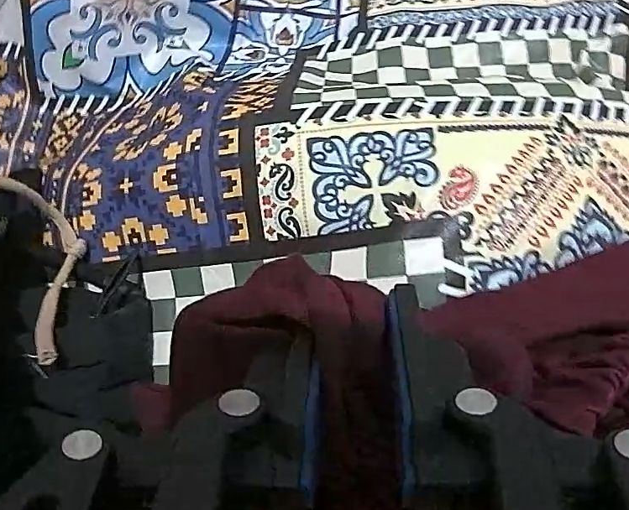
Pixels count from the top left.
greater camera distance (the point at (53, 34), the point at (489, 436)): The point at (53, 34)
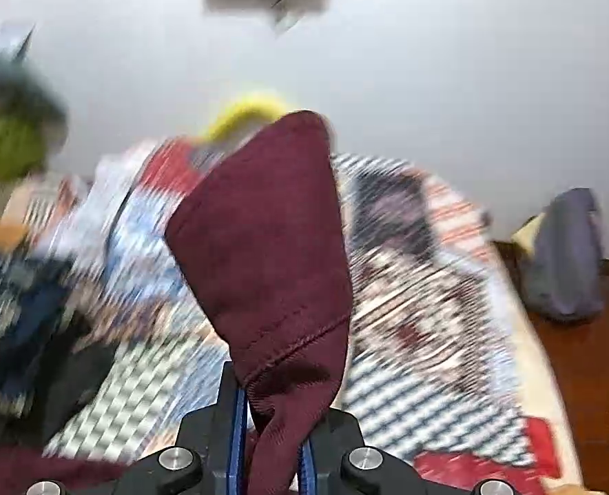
greater camera distance (the point at (277, 327), the point at (510, 366)): The point at (510, 366)
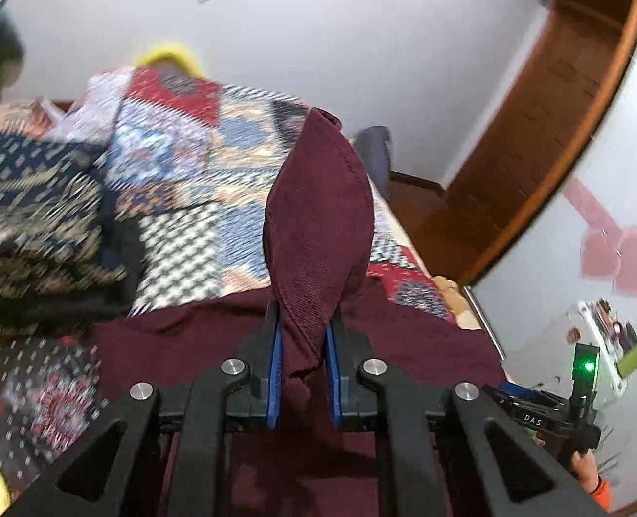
greater camera distance (the point at (298, 242), the point at (170, 263)): The point at (170, 263)
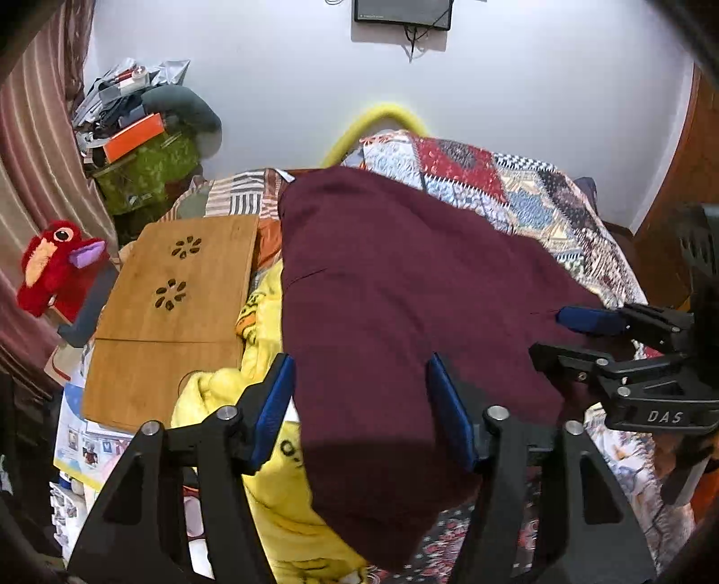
greater camera distance (the point at (232, 145), the point at (455, 411)): The point at (232, 145)
